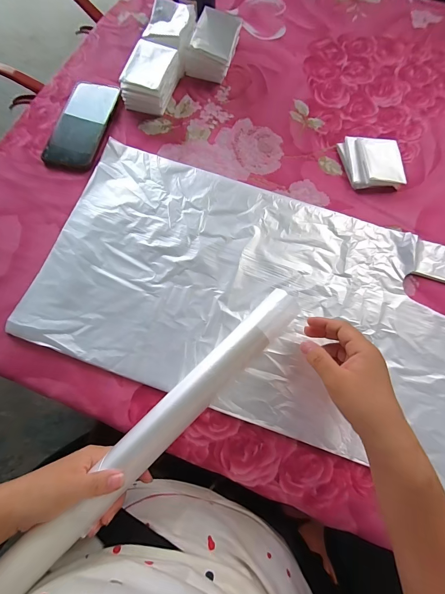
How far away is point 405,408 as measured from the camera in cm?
33.8

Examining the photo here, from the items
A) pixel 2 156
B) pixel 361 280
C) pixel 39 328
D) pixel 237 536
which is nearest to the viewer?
pixel 237 536

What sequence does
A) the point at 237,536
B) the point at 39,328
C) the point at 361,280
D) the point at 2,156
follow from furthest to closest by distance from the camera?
the point at 2,156 > the point at 361,280 > the point at 39,328 > the point at 237,536

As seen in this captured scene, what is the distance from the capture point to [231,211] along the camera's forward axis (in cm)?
40.0

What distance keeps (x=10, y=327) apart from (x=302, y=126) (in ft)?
1.664

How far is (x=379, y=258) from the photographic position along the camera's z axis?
1.281 ft

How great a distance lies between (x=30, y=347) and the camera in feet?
1.141

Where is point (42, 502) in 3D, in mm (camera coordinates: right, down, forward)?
(-155, 176, 245)

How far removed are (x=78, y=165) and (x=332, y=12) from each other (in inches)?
21.78

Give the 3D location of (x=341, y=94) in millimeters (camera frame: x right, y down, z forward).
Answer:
(199, -339, 478)

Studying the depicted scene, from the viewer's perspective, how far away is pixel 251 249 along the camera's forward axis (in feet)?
1.263

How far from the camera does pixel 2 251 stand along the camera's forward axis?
381 millimetres

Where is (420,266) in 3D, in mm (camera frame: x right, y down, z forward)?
(268, -41, 387)

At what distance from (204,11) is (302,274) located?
446 mm

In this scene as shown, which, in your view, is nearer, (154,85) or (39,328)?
(39,328)

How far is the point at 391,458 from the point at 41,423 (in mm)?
878

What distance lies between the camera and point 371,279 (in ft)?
1.255

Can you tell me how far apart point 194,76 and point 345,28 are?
30.1 centimetres

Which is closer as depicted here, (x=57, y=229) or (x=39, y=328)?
(x=39, y=328)

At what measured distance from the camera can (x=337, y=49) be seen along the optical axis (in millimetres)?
505

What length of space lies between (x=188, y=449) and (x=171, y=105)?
1.655 feet

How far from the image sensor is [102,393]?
33.8 cm
